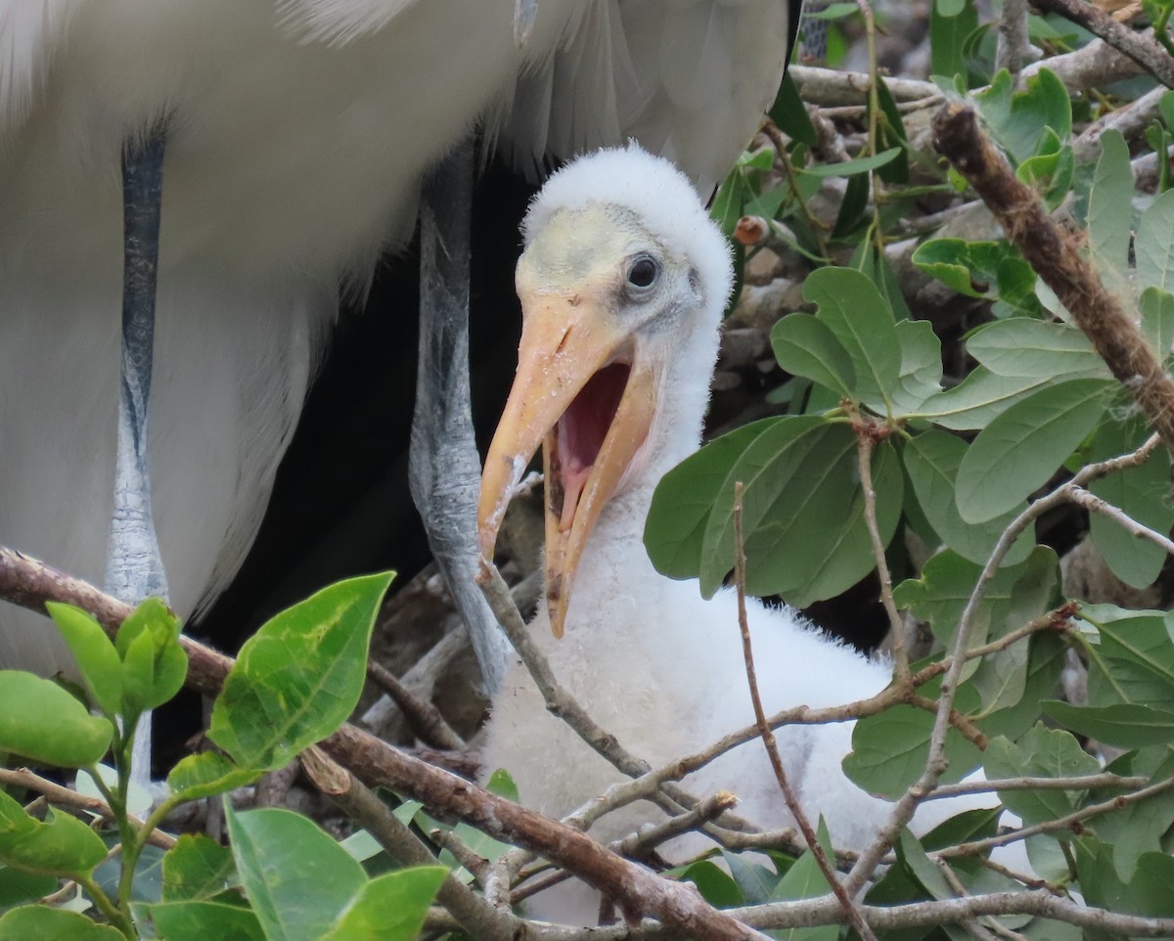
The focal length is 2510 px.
### Depth to the thin twig at x=958, y=664, please. [millimeters]
965

### Depth to the green leaf at x=802, y=512, please. [millimeters]
1060

### Depth to the branch at x=879, y=546, please. [millimeters]
1008

### Depth to the spot at x=104, y=43, please. [millimeters]
1179

### Depth to the spot at x=1038, y=354, please. [millimeters]
971

### Depth to the spot at x=248, y=329, please. [millimeters]
1435

